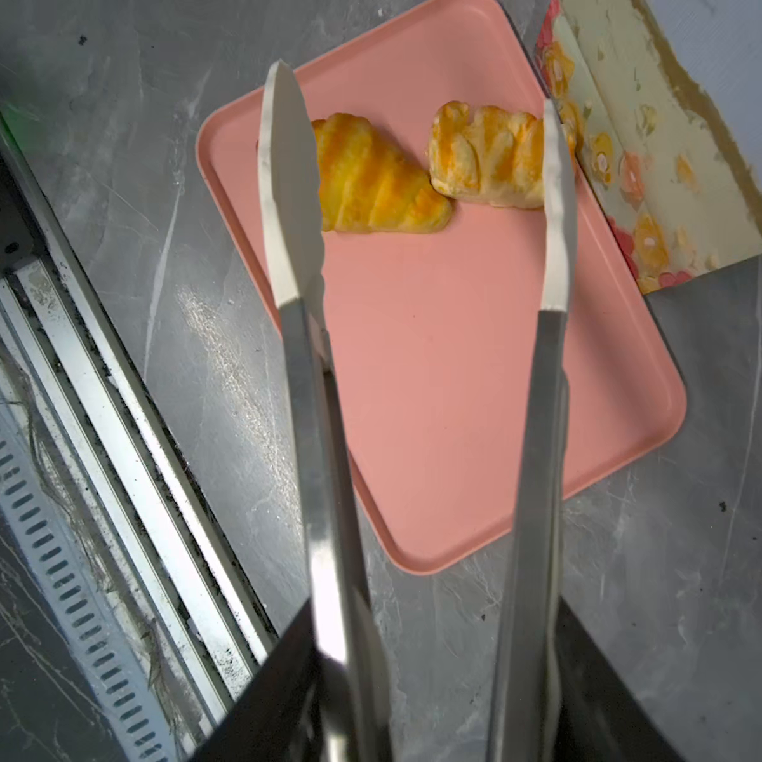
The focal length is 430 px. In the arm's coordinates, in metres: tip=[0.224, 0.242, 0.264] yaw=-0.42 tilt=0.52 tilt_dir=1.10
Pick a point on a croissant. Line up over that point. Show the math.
Croissant: pixel (374, 192)
Spot straight below the gripper: (417, 450)
Offset right in the image ≈ -0.031 m
Offset up in the image ≈ 0.180 m
Image right, in the arm's axes = (cos(yaw), sin(yaw)) = (cos(-0.42), sin(-0.42)) = (0.913, -0.408)
Image up, in the arm's axes = (-sin(yaw), cos(yaw)) = (0.408, 0.913)
Move = offset right * image right + offset up * image up = -0.031 * (0.913, -0.408) + 0.180 * (0.408, 0.913) = (0.045, 0.177) m
Target = tip + move = (0.224, 0.242) + (0.045, 0.177) = (0.269, 0.419) m
Distance to move = sqrt(0.045^2 + 0.177^2) = 0.183 m
Already lined up (within 0.02 m)? 0.183 >= 0.02, so no
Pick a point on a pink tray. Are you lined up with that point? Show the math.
Pink tray: pixel (430, 300)
Spot straight below the gripper: (417, 450)
Offset right in the image ≈ 0.010 m
Offset up in the image ≈ 0.114 m
Image right, in the arm's axes = (cos(yaw), sin(yaw)) = (cos(-0.42), sin(-0.42)) = (0.913, -0.408)
Image up, in the arm's axes = (-sin(yaw), cos(yaw)) = (0.408, 0.913)
Move = offset right * image right + offset up * image up = 0.010 * (0.913, -0.408) + 0.114 * (0.408, 0.913) = (0.056, 0.100) m
Target = tip + move = (0.224, 0.242) + (0.056, 0.100) = (0.280, 0.342) m
Distance to move = sqrt(0.056^2 + 0.100^2) = 0.115 m
Lined up (within 0.02 m)? 0.115 >= 0.02, so no
